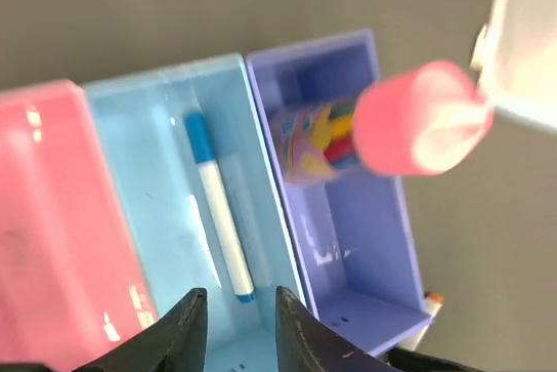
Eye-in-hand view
From the fingertips, the distance to the white-blue pen seen at (x=194, y=120) comes to 13 cm.
